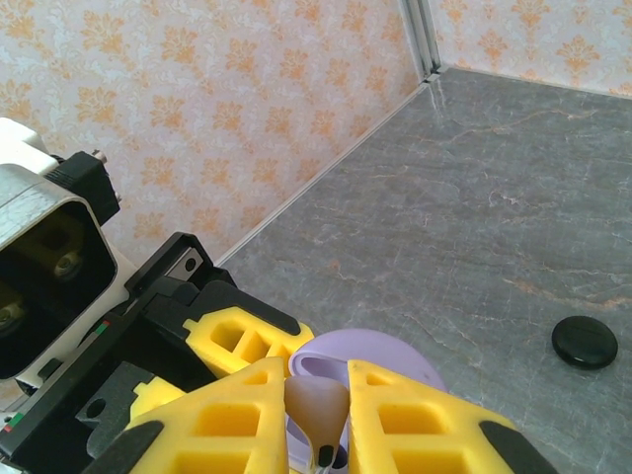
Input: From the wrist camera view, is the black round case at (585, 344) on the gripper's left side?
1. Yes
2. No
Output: 2
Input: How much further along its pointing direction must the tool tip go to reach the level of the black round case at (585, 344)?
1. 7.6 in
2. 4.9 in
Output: 1
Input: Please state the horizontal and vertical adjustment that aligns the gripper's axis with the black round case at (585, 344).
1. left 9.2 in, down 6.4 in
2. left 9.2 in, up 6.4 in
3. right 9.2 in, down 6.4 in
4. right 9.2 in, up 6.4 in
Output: 3
